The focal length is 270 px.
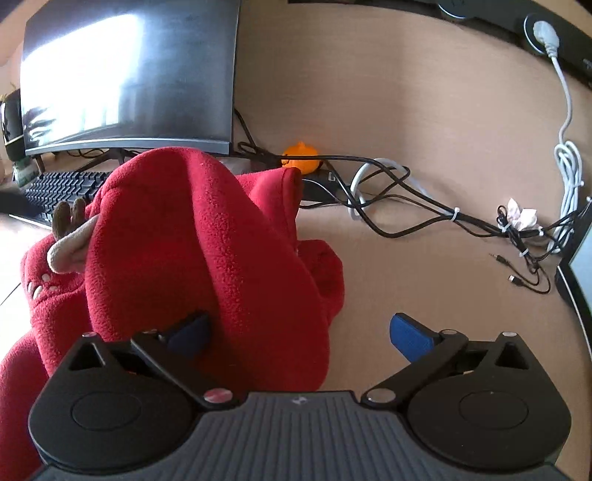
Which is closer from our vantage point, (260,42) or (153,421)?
(153,421)

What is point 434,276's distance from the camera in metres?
0.295

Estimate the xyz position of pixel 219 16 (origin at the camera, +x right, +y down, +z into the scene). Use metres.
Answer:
(-0.093, -0.278, 0.239)

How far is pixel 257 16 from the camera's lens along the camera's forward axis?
321 mm

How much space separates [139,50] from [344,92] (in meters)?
0.317

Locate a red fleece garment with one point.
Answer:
(192, 259)

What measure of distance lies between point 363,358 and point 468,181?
314 mm

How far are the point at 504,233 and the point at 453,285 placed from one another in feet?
0.519

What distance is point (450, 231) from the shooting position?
1.195ft

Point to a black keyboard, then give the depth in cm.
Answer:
[63,189], 38.0 cm

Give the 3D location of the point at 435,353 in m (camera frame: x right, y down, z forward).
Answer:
(0.042, 0.032, 0.073)

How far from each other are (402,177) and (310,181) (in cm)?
13.0

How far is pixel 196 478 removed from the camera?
0.104ft

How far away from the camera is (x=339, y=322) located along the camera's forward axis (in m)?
0.247

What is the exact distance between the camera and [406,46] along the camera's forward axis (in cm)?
28.4

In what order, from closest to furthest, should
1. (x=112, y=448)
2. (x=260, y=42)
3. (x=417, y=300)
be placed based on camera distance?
(x=112, y=448)
(x=417, y=300)
(x=260, y=42)

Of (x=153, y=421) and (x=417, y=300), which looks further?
(x=417, y=300)

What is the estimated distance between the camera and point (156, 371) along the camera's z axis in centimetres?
6.6

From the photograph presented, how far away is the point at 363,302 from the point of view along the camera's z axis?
0.870 feet

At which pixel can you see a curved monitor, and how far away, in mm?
(126,78), 314 mm
